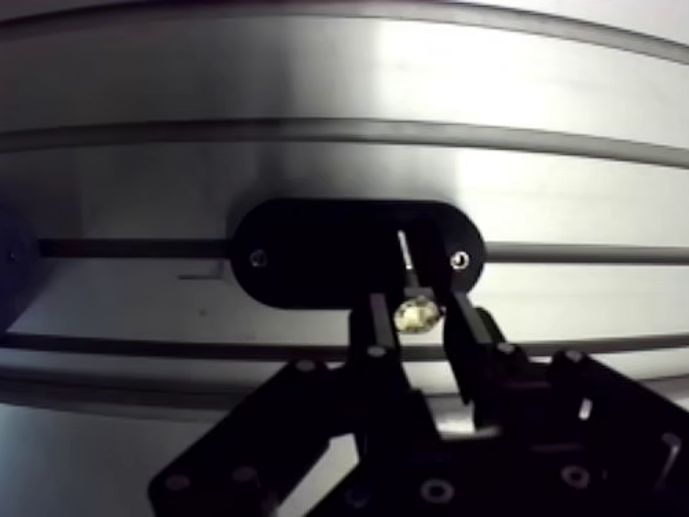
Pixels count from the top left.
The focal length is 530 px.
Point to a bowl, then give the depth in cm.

This photo doesn't show any bowl.

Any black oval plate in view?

Yes.

